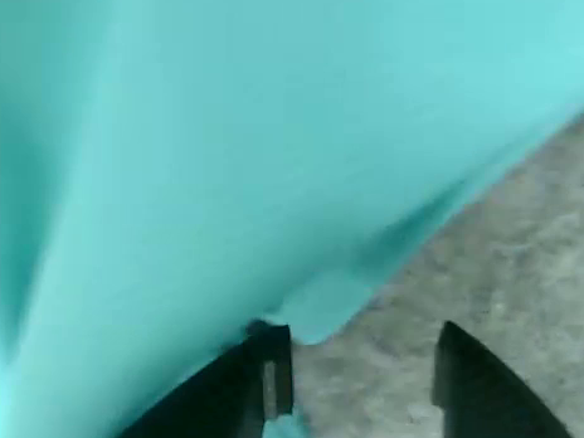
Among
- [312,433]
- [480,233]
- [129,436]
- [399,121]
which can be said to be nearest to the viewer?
[129,436]

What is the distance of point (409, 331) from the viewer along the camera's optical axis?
0.479 ft

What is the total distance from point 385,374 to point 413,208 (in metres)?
0.053

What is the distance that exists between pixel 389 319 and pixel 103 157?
79mm

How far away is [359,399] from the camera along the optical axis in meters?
0.155

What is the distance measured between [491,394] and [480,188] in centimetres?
4.7

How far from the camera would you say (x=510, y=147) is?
0.121 m

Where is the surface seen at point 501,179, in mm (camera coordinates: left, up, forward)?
(-48, 9, 129)

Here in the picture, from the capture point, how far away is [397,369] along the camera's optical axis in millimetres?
151

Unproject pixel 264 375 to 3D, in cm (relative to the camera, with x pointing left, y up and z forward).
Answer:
(0.6, -3.2, 11.6)

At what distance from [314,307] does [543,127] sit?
0.065 meters

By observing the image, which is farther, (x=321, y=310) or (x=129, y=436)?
(x=321, y=310)

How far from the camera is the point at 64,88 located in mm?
110

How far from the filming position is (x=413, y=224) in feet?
0.411

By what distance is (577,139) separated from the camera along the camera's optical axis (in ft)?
0.411

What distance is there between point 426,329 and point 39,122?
0.332 ft

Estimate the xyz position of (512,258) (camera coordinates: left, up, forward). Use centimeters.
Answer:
(-5.5, -1.0, 13.8)

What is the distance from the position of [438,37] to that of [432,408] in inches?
3.97

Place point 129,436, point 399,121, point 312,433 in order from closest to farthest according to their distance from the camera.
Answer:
point 129,436 < point 399,121 < point 312,433

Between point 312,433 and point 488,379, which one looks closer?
point 488,379

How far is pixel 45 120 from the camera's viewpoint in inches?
4.43

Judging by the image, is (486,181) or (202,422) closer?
(202,422)

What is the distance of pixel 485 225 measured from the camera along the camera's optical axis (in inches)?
5.27
